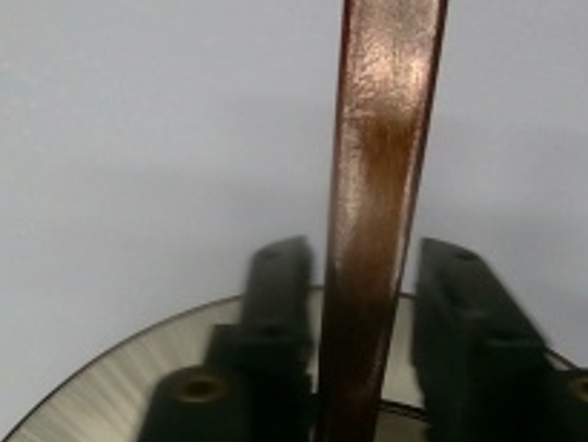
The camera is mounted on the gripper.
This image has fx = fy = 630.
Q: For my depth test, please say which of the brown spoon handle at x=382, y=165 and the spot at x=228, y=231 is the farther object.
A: the spot at x=228, y=231
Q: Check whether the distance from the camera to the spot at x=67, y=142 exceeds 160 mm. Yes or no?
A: yes
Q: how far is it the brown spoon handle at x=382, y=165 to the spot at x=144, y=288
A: approx. 131 mm
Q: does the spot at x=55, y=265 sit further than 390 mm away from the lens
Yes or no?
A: no
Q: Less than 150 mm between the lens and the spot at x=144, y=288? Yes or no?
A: no
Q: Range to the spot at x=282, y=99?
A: approx. 230 mm
